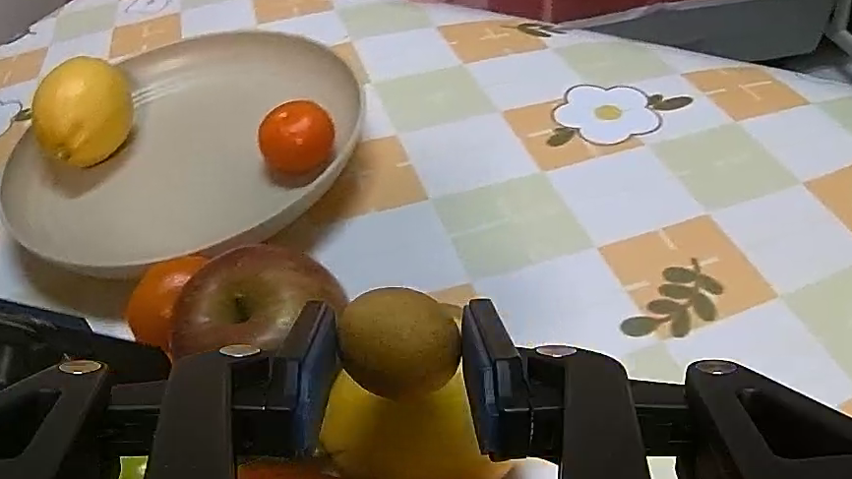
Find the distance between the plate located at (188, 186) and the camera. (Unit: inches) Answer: I'd estimate 14.1in.
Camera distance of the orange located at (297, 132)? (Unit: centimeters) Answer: I'd estimate 34.5cm.
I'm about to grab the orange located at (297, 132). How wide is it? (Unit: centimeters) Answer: I'd say 3.7cm.
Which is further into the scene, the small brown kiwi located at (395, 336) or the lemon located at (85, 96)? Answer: The lemon, it's more distant.
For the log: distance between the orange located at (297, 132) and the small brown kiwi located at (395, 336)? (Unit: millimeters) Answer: Best guess: 217mm.
